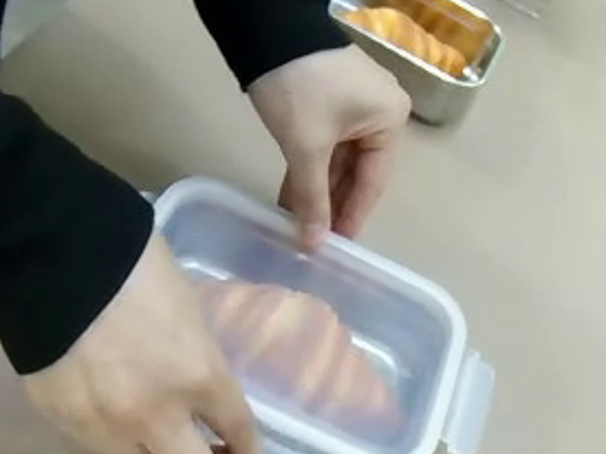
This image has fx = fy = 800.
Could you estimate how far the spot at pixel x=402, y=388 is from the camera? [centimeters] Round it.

about 47 cm

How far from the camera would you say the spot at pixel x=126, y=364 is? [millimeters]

about 315 mm

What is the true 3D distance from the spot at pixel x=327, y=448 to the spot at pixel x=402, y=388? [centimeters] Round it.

about 9 cm

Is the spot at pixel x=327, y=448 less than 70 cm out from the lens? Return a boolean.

true

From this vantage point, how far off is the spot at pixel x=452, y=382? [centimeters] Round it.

about 44 cm

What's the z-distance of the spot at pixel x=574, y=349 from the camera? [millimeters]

about 564 mm

